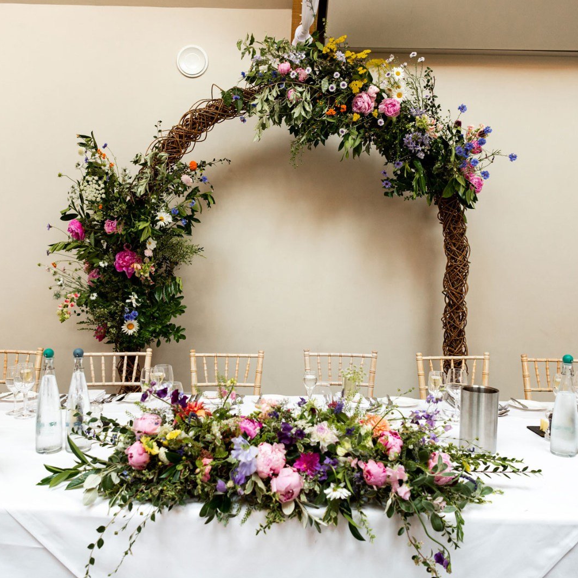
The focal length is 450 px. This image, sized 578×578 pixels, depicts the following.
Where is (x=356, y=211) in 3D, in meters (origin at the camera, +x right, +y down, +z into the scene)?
(0.45, -0.52, 3.00)

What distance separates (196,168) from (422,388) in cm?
179

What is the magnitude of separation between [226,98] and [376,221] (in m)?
1.23

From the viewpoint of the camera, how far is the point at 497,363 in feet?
9.88

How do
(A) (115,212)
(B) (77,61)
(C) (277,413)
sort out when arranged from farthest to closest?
1. (B) (77,61)
2. (A) (115,212)
3. (C) (277,413)

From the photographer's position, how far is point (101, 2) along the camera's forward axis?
2.94 metres

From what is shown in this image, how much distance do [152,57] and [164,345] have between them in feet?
6.25

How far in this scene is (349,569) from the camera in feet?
3.04

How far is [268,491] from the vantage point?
92 cm

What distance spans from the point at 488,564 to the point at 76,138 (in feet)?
10.3

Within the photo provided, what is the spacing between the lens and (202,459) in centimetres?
94

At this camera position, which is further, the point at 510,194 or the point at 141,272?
the point at 510,194

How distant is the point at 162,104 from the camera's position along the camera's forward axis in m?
2.96

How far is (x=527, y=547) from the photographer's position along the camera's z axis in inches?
37.5

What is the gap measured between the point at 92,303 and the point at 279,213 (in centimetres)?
129

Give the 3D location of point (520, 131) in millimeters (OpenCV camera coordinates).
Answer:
(1549, -1056, 2994)

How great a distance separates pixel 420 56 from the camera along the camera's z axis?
9.66ft

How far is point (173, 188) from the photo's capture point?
2.53 metres

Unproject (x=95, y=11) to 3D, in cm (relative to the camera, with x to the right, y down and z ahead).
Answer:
(-127, -183, 294)

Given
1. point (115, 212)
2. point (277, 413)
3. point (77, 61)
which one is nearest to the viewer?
point (277, 413)

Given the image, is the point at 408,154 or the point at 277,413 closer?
the point at 277,413

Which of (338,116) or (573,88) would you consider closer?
(338,116)

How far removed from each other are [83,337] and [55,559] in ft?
7.29
